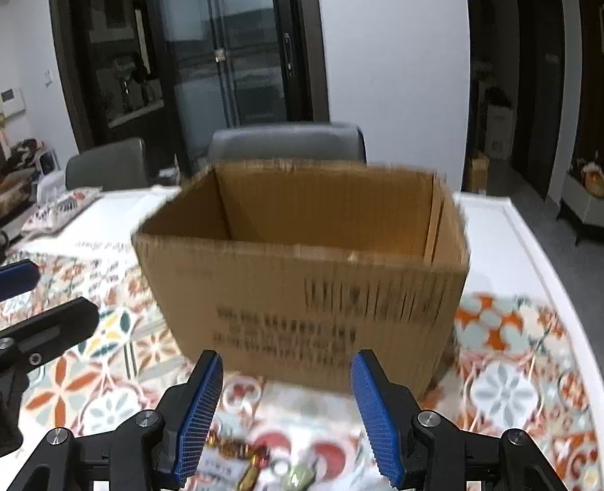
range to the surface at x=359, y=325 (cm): 20
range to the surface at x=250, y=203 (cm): 34
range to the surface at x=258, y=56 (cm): 129
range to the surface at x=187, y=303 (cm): 23
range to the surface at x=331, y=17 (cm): 104
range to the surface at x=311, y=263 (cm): 18
